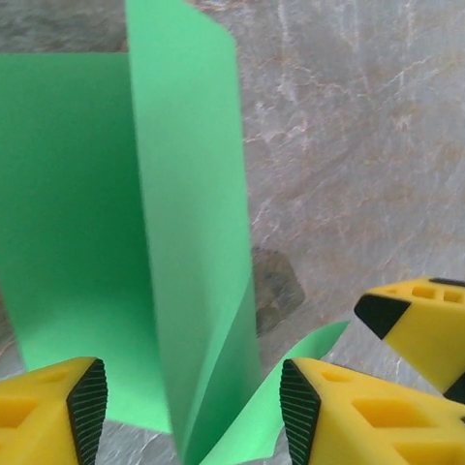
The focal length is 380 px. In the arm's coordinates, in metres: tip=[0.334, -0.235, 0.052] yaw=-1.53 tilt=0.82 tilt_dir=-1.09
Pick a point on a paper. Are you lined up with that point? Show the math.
Paper: pixel (57, 213)
Where the gripper would land if lowered straight down: (111, 332)
Gap right in the image ~ -0.014 m
Gap up in the image ~ 0.039 m
Image right, in the arm's axes = (cos(yaw), sin(yaw)) = (cos(-1.53), sin(-1.53)) = (0.041, -0.999)
Image up, in the arm's axes = (-sin(yaw), cos(yaw)) = (0.999, 0.041)
Move = gap right * image right + gap up * image up = -0.014 * (0.041, -0.999) + 0.039 * (0.999, 0.041) = (0.038, 0.016) m
New position = tip + move = (0.334, -0.235) + (0.038, 0.016) = (0.372, -0.219) m
Length of the move = sqrt(0.038**2 + 0.016**2) = 0.041 m
Lined up (within 0.02 m)? 0.041 >= 0.02, so no
